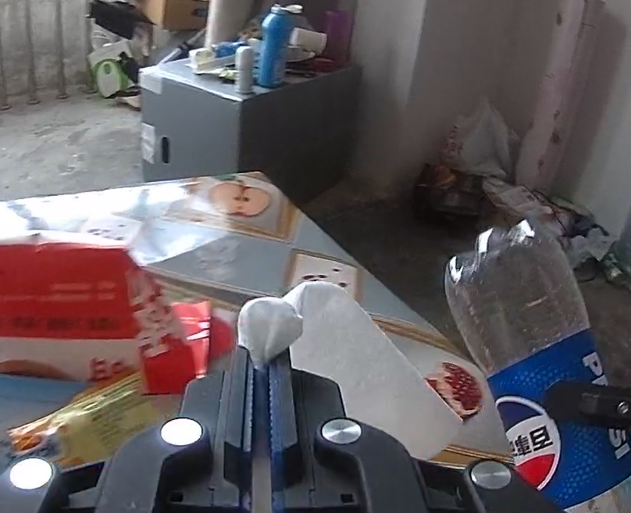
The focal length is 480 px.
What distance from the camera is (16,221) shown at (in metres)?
0.420

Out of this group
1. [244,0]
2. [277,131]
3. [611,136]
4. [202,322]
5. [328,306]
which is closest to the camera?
[328,306]

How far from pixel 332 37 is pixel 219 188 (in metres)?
0.965

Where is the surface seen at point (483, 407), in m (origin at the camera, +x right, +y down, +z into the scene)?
(0.125, 0.112, 0.330)

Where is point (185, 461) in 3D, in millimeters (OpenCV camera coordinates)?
(-21, 35, 74)

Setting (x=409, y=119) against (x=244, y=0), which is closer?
(x=244, y=0)

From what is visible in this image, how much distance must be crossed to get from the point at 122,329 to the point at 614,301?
145.3cm

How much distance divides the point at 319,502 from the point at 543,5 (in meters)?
1.888

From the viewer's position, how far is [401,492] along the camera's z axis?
0.217 ft

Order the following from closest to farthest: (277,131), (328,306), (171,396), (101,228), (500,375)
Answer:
(328,306) → (500,375) → (171,396) → (101,228) → (277,131)

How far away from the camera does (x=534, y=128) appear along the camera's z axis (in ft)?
4.938

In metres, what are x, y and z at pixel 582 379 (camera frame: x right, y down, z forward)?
(0.125, 0.058, 0.195)

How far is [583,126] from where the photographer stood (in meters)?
1.526

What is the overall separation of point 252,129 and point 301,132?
22.0 centimetres

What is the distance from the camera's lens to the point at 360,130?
1.578 m

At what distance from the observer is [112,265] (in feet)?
0.774

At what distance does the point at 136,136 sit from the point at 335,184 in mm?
804

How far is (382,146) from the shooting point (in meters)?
1.536

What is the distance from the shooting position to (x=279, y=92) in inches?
42.80

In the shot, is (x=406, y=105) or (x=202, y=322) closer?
(x=202, y=322)

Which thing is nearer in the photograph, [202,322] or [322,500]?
[322,500]

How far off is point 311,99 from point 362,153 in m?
0.415

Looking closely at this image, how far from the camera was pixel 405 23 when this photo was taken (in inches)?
51.56
